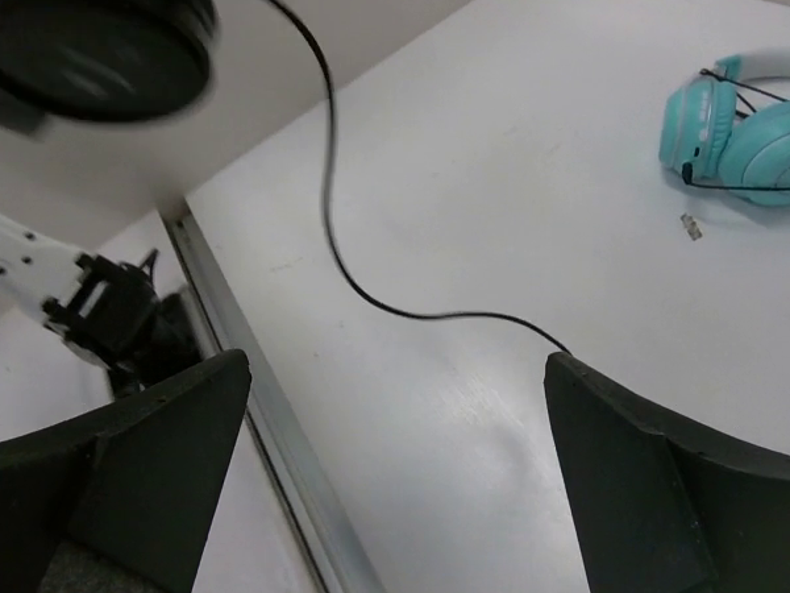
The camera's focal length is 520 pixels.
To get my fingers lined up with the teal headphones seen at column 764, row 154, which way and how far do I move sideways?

right: 0.275 m

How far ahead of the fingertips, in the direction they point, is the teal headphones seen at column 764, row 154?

about 0.259 m

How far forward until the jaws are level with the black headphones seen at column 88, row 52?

about 0.067 m

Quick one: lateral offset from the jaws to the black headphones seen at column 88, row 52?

left: 0.089 m

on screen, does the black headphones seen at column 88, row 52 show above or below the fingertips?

above

